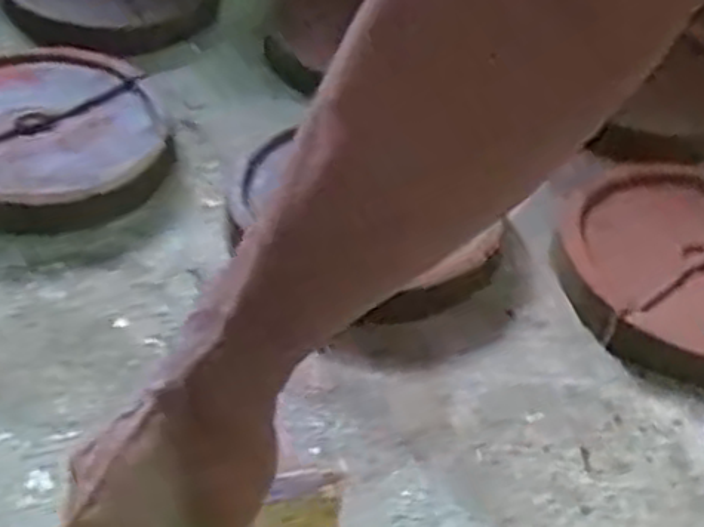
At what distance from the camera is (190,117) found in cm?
78.4

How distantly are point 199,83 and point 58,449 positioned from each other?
366 millimetres

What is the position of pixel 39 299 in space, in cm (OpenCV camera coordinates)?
(-20.2, 2.3, 61.8)

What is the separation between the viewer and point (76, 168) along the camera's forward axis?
0.68 m

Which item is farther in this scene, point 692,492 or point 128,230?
point 128,230

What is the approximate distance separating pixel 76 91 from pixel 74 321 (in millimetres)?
224

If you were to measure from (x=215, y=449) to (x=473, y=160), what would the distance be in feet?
0.50

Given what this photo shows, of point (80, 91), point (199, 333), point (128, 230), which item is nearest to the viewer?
point (199, 333)

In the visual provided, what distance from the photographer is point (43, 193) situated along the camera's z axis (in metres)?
0.66

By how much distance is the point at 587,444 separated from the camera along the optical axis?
0.58m

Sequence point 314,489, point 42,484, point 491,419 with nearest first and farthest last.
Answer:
1. point 314,489
2. point 42,484
3. point 491,419

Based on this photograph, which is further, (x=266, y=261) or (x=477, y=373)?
(x=477, y=373)

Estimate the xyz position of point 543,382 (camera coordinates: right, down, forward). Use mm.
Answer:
(119, 74, 607)

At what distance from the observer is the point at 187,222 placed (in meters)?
0.68

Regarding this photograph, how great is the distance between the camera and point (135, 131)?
0.72m

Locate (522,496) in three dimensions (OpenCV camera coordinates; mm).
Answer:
(96, 132, 549)

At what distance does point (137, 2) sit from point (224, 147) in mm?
170

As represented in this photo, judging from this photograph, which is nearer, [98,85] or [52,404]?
[52,404]

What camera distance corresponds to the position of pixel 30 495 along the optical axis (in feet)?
1.70

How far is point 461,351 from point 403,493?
11.5cm

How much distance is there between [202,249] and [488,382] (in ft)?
0.71

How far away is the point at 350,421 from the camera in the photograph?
575 millimetres

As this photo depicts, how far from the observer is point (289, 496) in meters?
0.46
